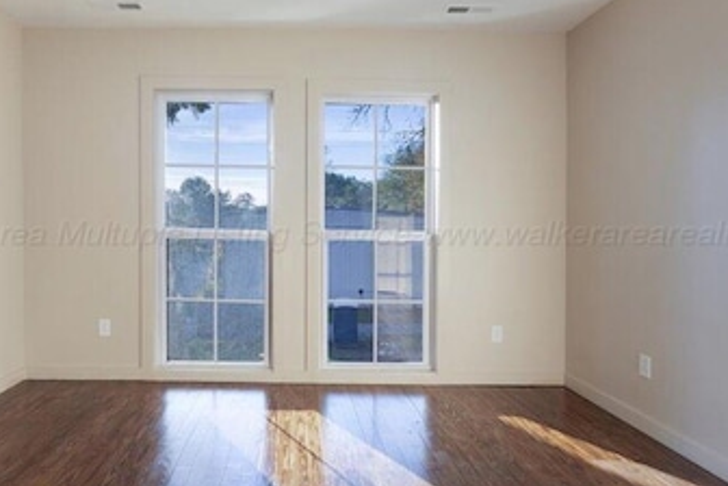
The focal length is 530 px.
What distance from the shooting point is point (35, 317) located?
3509 millimetres

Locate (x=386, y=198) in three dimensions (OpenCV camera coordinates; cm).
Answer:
(13, -33, 392)

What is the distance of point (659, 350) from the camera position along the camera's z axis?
3.04 metres

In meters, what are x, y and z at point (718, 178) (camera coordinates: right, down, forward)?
(1.60, -0.30, 2.66)

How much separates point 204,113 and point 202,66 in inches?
13.2

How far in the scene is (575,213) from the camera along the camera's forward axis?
3839mm

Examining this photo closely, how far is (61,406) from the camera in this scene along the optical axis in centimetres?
305

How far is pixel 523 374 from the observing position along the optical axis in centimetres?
395

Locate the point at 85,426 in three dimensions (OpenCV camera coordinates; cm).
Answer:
(-156, 102, 277)

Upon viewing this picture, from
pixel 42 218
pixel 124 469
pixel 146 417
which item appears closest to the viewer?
pixel 124 469

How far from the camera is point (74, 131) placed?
3.50 meters

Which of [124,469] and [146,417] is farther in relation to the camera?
[146,417]

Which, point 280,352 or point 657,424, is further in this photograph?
point 280,352

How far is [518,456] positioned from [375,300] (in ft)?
4.96

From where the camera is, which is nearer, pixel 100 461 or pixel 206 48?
pixel 100 461

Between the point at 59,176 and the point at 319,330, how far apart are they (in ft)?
7.07

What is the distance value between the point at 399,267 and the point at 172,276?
167cm

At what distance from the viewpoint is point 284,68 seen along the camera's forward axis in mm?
3669

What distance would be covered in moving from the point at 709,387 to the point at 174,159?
342 centimetres

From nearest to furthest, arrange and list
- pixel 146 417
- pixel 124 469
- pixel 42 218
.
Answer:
pixel 124 469 → pixel 146 417 → pixel 42 218

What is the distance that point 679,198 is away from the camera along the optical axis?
9.53 ft

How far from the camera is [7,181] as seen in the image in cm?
327

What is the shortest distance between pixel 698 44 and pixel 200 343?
3429 mm
